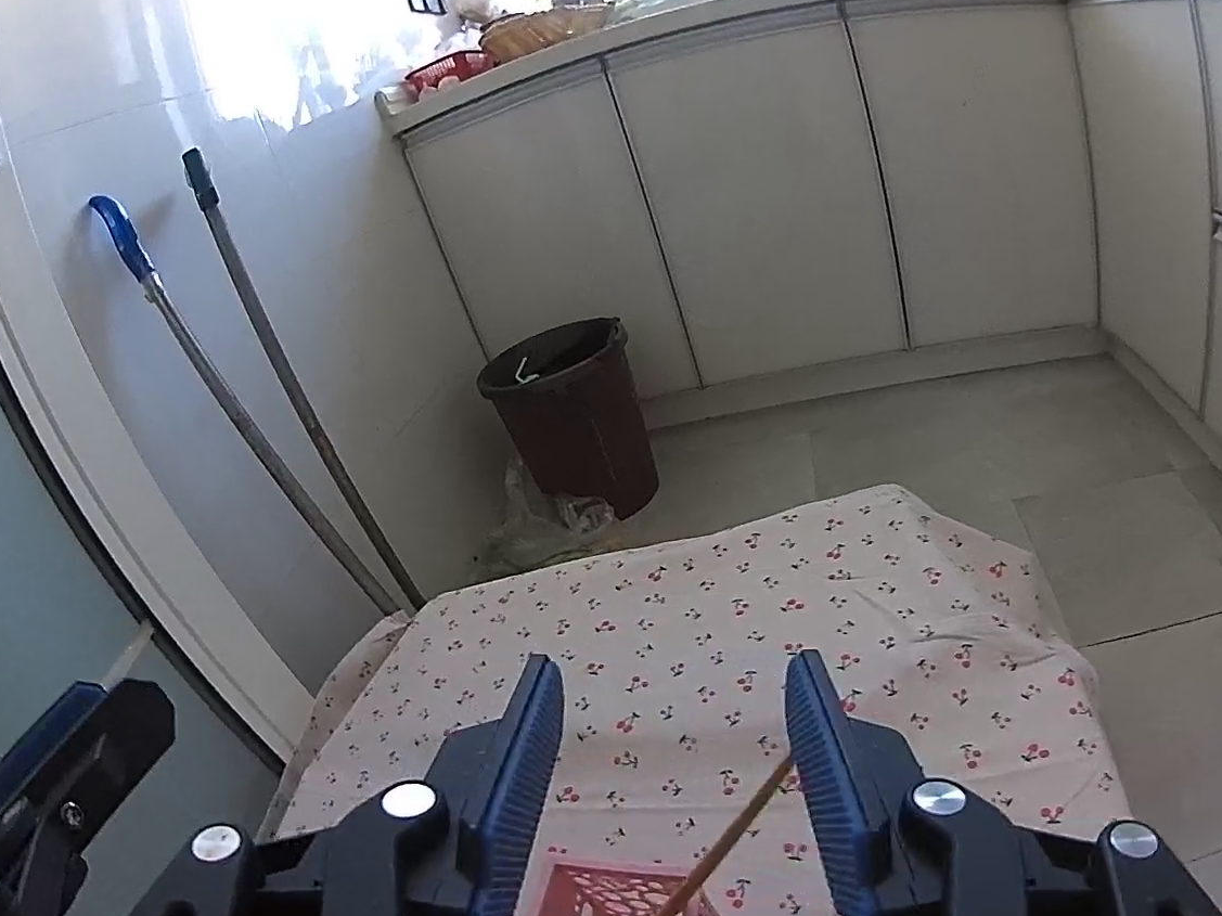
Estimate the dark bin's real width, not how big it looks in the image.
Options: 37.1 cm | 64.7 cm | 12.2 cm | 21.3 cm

21.3 cm

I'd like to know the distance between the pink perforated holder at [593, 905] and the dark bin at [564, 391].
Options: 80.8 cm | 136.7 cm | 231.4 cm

80.8 cm

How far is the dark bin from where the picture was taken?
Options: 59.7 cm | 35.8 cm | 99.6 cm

99.6 cm

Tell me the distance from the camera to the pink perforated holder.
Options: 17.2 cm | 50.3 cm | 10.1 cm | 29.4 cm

29.4 cm

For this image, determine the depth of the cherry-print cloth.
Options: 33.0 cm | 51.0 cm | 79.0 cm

51.0 cm

